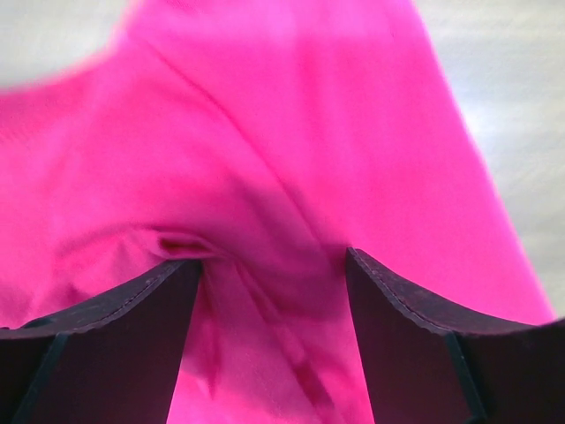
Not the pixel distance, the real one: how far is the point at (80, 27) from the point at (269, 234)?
About 10.9 cm.
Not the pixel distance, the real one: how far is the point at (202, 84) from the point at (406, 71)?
About 8.5 cm.
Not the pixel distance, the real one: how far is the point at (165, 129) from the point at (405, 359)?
About 11.1 cm.
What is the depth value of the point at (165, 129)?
About 13.1 cm.
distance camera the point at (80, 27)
About 13.2 cm.
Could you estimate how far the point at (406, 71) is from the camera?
About 14.5 cm.
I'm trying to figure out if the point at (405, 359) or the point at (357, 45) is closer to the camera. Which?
The point at (405, 359).
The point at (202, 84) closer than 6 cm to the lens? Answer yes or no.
No.
